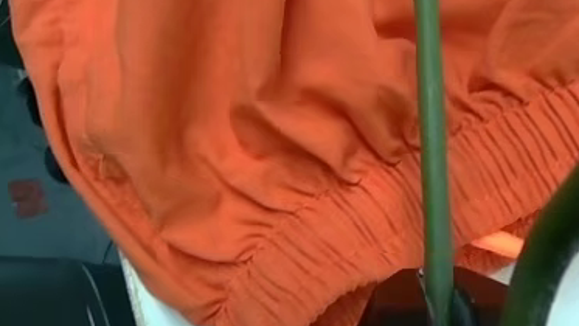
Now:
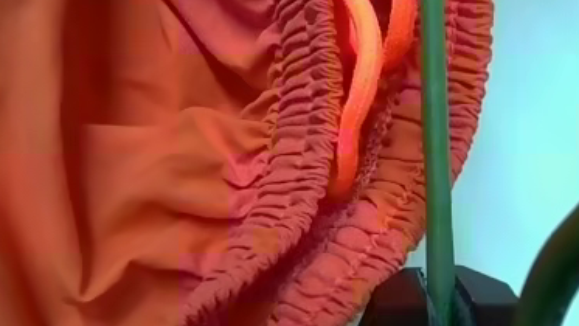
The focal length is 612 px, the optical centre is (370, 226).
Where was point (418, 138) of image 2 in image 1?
moved
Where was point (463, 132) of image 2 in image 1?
moved
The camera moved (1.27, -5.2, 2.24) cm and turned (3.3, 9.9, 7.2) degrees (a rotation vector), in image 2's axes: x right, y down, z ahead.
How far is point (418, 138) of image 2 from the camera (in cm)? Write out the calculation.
Match in image 1: it moved, so can't triangulate
Depth: about 9.4 cm
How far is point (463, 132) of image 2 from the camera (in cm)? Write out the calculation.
Match in image 1: it moved, so can't triangulate
Depth: about 9.5 cm
